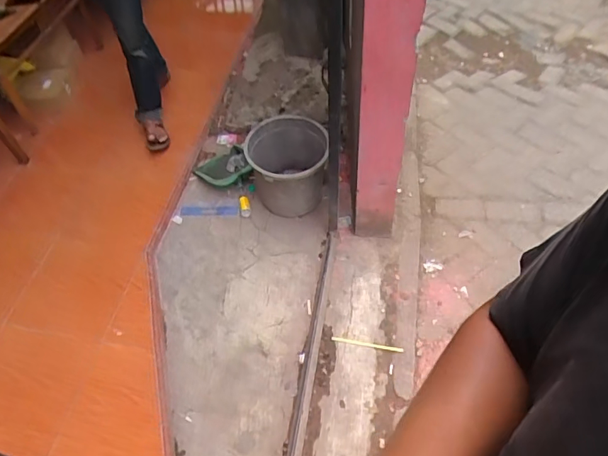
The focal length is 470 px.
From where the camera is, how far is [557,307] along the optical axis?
0.31m

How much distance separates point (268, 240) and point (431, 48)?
1624 mm

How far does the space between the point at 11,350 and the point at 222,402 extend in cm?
73.5

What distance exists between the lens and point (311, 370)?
154.8 centimetres

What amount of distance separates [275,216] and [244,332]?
19.24 inches

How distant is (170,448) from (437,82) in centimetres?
213.6

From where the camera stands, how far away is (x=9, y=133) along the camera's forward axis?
189.1cm

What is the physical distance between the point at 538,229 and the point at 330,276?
0.87 m

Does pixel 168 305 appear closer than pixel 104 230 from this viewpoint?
Yes

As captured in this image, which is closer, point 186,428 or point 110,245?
point 186,428

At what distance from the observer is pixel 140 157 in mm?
1997

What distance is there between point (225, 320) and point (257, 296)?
14.2cm

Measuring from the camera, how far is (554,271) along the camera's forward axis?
335mm

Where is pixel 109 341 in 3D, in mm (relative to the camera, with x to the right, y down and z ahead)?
(-650, 378, 1560)

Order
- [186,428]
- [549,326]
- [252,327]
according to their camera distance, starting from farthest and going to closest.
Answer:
[252,327] > [186,428] > [549,326]

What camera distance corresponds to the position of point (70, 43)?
2.17 metres

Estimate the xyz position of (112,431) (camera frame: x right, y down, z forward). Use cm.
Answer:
(-58.1, 62.0, 142.0)

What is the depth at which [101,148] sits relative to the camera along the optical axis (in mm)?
1970

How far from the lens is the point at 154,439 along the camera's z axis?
4.698 ft

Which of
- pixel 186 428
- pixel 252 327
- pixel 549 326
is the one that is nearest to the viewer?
pixel 549 326

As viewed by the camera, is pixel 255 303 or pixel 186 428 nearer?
pixel 186 428

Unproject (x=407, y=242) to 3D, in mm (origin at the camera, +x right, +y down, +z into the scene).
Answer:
(413, 56, 1865)

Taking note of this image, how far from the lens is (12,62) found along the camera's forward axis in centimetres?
189.7
